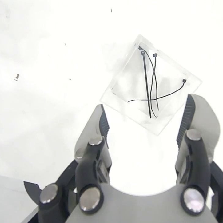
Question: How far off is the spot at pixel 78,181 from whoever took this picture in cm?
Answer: roughly 7.5 cm

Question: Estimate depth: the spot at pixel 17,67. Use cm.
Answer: roughly 23.6 cm

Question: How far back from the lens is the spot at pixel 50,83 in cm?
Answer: roughly 23.5 cm

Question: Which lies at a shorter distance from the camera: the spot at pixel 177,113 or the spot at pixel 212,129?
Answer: the spot at pixel 212,129

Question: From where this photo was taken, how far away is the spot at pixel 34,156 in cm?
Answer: roughly 30.5 cm

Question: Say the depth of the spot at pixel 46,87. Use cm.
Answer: roughly 24.0 cm

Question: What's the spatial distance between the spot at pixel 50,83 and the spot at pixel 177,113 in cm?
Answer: roughly 20.4 cm

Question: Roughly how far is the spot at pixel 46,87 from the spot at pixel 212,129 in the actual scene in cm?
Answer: roughly 23.4 cm

